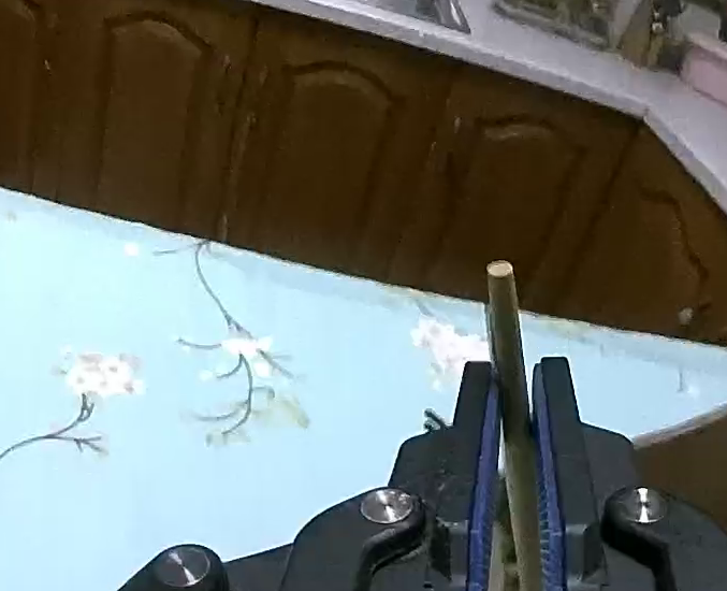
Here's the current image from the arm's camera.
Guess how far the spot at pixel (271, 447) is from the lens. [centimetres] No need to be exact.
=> 35 cm
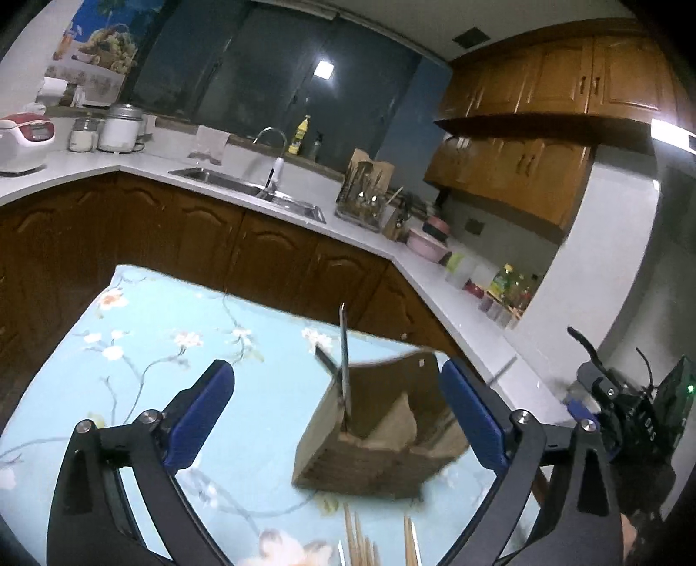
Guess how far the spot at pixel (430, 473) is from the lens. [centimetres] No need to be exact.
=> 22 cm
